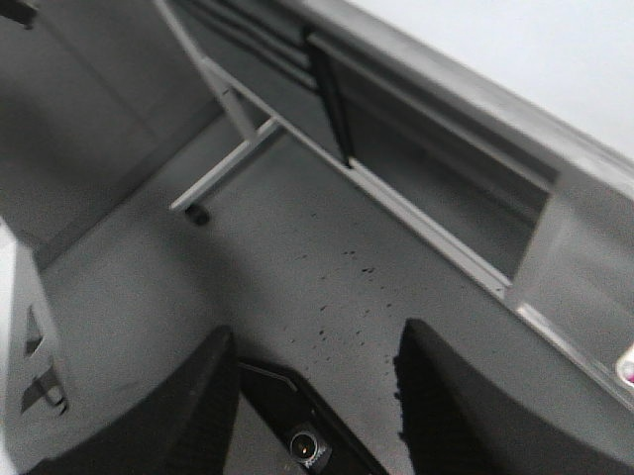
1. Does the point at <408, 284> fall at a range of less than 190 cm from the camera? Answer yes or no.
yes
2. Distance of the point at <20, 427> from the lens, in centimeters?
The image puts the point at <20, 427> at a depth of 49.9 cm.
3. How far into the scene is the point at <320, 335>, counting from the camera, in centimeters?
The distance between the lens and the point at <320, 335> is 108.7 cm.
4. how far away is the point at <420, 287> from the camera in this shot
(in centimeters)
The distance between the lens and the point at <420, 287> is 108.1 cm.
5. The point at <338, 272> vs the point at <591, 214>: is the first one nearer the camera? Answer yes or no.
no
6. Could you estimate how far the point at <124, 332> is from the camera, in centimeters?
The range from the camera to the point at <124, 332> is 119.3 cm.
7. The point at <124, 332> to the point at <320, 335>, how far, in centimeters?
The Euclidean distance from the point at <124, 332> to the point at <320, 335> measures 49.1 cm.
